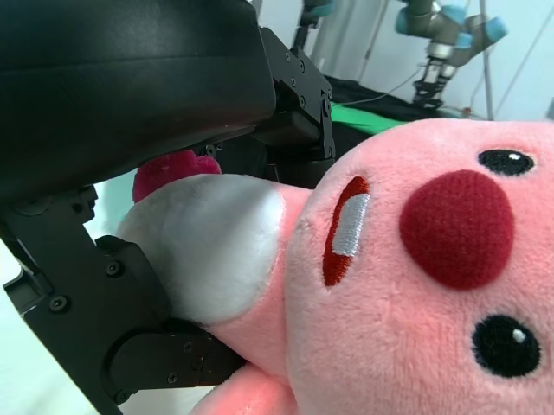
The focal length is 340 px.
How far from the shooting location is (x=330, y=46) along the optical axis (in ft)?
5.837

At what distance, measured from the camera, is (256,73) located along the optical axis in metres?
0.082

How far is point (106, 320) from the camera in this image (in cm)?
7.6

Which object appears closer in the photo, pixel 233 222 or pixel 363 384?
pixel 363 384

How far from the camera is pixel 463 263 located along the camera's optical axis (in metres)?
0.063

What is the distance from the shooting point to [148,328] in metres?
0.083

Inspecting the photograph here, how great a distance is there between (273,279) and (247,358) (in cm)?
2.5

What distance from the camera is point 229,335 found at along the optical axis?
90mm

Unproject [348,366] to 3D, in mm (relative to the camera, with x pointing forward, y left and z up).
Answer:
(66, -13, -31)

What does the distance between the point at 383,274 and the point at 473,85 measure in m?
1.877

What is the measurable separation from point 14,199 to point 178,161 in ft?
0.195

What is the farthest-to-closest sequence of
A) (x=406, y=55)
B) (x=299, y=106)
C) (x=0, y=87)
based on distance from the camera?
(x=406, y=55) > (x=299, y=106) > (x=0, y=87)

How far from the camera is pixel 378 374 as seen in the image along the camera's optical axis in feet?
0.206

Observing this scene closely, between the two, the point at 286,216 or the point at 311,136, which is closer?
the point at 286,216

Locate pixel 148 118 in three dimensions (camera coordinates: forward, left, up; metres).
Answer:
(0.062, 0.024, 0.016)

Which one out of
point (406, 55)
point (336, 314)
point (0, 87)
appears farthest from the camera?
point (406, 55)

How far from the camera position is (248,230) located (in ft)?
0.295

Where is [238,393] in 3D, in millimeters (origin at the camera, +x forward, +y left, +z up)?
(89, 11, -49)

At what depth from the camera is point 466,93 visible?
1.629 metres

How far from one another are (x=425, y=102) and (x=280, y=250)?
1240mm

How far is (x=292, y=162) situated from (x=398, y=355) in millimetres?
100

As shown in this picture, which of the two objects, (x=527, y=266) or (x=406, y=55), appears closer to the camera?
(x=527, y=266)

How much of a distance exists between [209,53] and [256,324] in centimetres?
6.4
